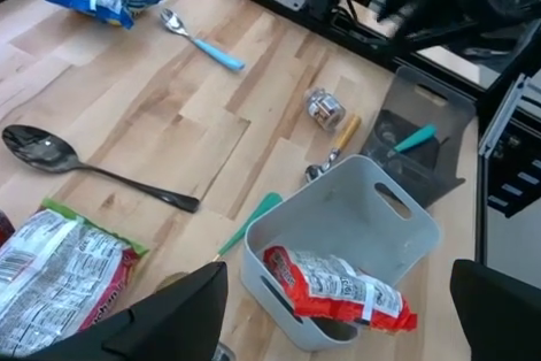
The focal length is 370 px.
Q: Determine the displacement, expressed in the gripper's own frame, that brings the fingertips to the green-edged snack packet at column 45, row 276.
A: 8.9in to the left; 3.9in down; 6.6in forward
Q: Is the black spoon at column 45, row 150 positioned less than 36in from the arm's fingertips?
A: yes
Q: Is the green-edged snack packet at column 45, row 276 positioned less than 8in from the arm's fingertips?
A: no
